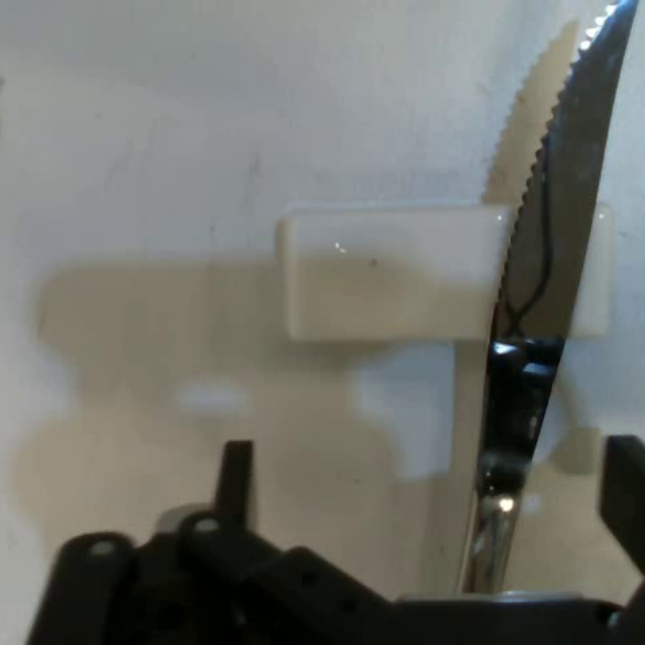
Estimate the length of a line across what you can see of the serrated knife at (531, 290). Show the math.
Physical size ≈ 1.7 cm
Endpoints: (499, 283), (575, 300)
Size in the image = √((575 - 499)² + (300 - 283)²) = 78 px
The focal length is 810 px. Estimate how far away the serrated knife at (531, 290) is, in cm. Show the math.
Distance from the camera = focal length · physical size / size in the image = 810 · 1.7 / 78 = 17.7 cm
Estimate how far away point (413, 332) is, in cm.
20.3
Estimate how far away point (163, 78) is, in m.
0.210
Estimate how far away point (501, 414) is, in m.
0.198
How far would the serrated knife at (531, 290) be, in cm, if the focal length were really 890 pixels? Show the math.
Distance from the camera = focal length · physical size / size in the image = 890 · 1.7 / 78 = 19.4 cm
